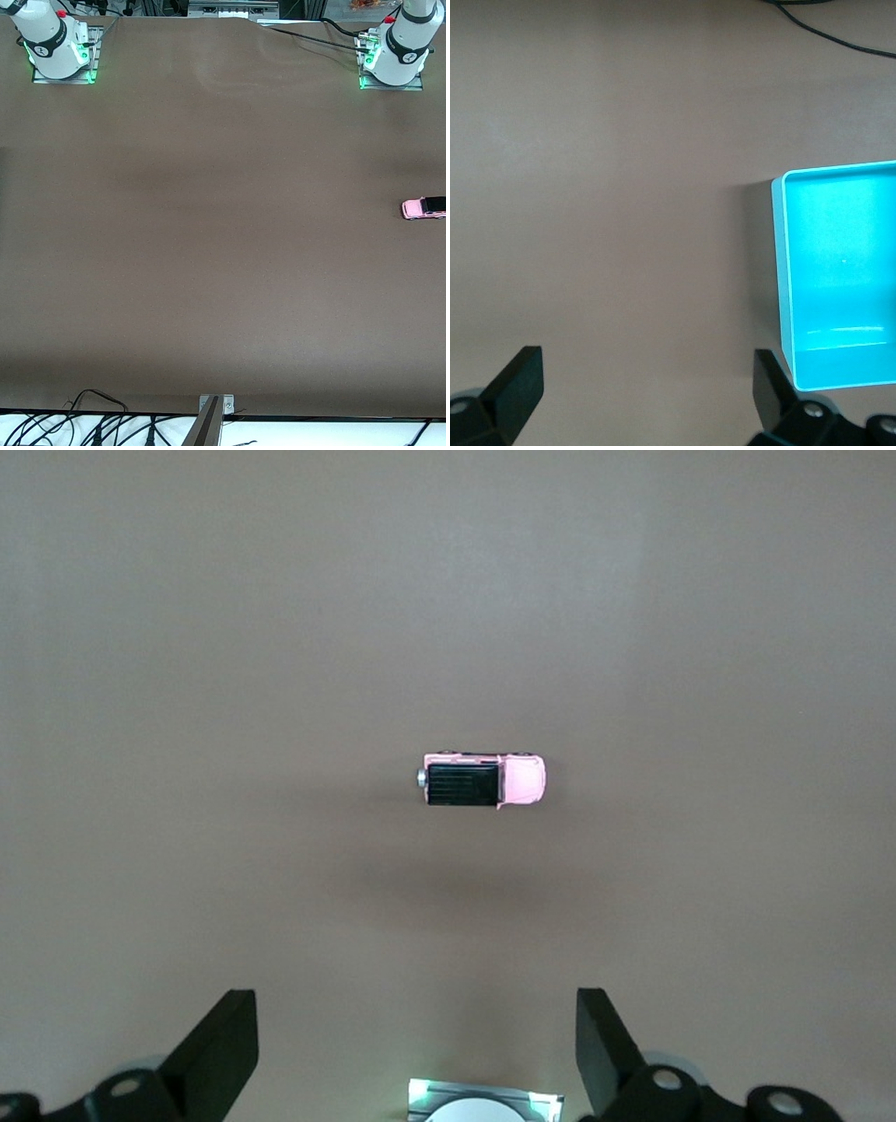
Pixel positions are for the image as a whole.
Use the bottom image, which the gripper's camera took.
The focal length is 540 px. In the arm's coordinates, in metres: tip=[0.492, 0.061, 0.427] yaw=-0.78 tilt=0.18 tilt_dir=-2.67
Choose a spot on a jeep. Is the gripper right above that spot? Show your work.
Jeep: pixel (483, 782)
Where the gripper would land: (465, 746)
Error right in the image ≈ 0.020 m
Error up in the image ≈ -0.030 m
Image right, in the arm's axes = (cos(yaw), sin(yaw)) = (cos(-0.78), sin(-0.78)) = (0.711, -0.703)
Image up, in the arm's axes = (-sin(yaw), cos(yaw)) = (0.703, 0.711)
Move = error right × image right + error up × image up = 0.020 × (0.711, -0.703) + (-0.030) × (0.703, 0.711) = (-0.007, -0.035) m
Goal = tip + move = (0.492, 0.061) + (-0.007, -0.035) = (0.485, 0.026) m
Distance to move = √((-0.007)² + (-0.035)²) = 0.036 m
Lined up (within 0.02 m)? 0.036 ≥ 0.02, so no
